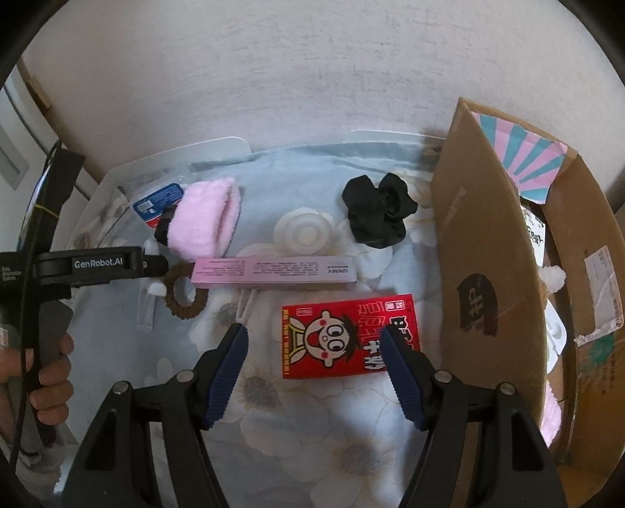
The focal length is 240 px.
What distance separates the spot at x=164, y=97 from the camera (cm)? ~17.9 cm
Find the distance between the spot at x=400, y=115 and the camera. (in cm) ~19.3 cm
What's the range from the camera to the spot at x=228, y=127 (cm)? ~22.6 cm
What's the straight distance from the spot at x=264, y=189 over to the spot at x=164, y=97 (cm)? ~16.9 cm
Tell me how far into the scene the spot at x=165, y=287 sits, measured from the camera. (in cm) ~18.5 cm
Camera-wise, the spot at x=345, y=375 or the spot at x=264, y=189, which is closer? The spot at x=345, y=375
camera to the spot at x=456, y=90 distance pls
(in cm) ~14.7 cm
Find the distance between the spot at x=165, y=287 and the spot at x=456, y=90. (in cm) ~32.7 cm
